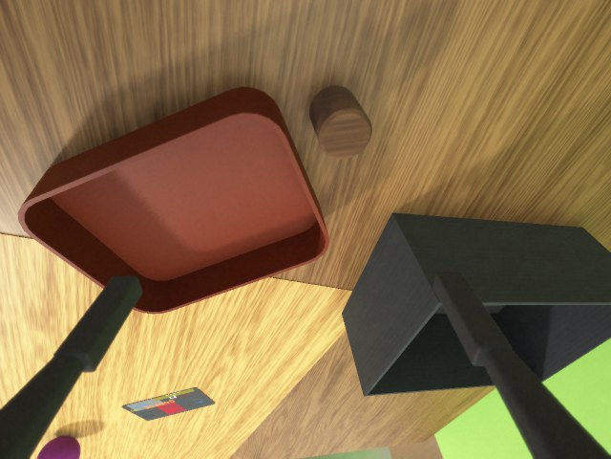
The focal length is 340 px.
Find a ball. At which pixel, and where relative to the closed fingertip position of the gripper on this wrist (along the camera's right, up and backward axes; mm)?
(61,448), offset (-264, -224, -256)

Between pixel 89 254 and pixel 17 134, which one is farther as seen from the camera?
pixel 89 254

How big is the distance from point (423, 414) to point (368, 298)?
16.85 inches

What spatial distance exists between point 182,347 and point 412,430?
0.519 m

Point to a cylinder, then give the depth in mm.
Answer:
[340, 122], 144 mm

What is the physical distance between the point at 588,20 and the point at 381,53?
10.1 centimetres

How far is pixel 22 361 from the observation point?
0.278m

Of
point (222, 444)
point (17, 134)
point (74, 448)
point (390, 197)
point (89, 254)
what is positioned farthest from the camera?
point (222, 444)

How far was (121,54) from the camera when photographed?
0.139 metres

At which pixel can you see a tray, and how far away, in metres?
(184,204), 0.191 metres

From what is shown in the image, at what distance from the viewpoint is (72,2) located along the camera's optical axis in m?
0.126

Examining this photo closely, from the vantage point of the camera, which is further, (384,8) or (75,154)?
(75,154)

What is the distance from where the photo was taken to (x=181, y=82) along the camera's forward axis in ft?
0.494

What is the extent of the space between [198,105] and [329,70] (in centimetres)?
6.3

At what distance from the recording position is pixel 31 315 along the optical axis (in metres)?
0.240

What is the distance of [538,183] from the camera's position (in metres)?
0.229

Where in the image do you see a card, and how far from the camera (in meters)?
(169,404), 0.376 meters

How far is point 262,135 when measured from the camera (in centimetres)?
17.0

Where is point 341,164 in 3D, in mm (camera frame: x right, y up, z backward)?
(21, 37, -194)

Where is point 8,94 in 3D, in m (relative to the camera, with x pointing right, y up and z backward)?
(-0.127, 0.058, -0.143)

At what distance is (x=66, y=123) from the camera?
15.5 centimetres

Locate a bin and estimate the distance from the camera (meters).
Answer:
(496, 278), 0.198 meters
